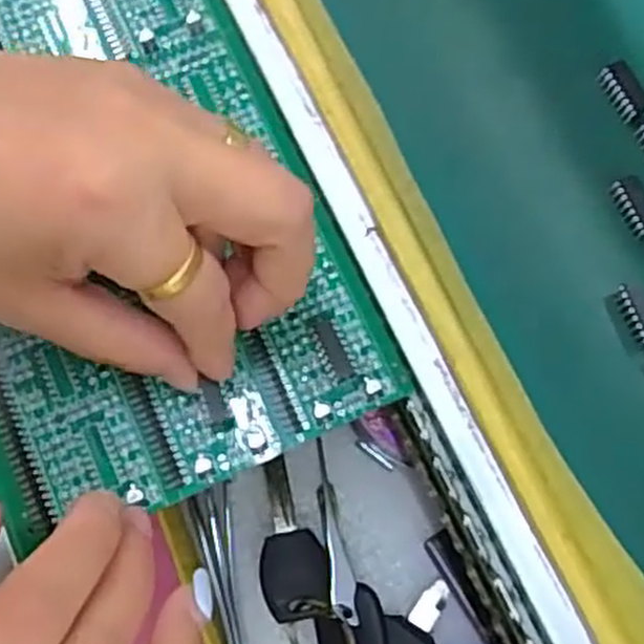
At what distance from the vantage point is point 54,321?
0.210m

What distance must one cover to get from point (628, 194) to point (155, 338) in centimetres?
15.0

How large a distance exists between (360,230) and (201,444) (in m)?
0.083

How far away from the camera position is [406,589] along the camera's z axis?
0.313m

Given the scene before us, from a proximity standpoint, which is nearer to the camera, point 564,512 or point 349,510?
point 564,512

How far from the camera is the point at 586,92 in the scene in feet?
0.895

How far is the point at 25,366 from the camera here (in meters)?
0.251

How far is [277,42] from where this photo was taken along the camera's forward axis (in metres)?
0.276

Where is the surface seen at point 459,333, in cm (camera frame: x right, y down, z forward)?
(4.1, 0.3, 24.5)

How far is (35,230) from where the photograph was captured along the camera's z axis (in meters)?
0.183

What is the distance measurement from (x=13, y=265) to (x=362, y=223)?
11.1 cm

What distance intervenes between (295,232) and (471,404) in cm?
7.9

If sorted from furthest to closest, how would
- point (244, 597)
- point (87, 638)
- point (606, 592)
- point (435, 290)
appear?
point (244, 597)
point (435, 290)
point (606, 592)
point (87, 638)

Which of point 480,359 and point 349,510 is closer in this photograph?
point 480,359

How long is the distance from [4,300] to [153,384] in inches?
2.37

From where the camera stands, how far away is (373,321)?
259mm

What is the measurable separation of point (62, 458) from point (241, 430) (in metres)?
0.054

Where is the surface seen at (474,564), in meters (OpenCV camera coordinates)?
(0.050, 0.079, 0.269)

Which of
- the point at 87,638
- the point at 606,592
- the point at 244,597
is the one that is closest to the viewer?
the point at 87,638

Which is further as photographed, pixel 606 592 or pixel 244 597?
pixel 244 597

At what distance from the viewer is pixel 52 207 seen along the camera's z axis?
17.8 cm

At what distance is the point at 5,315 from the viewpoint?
207mm

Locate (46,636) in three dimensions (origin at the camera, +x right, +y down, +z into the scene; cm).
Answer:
(-6.1, 7.0, 18.4)
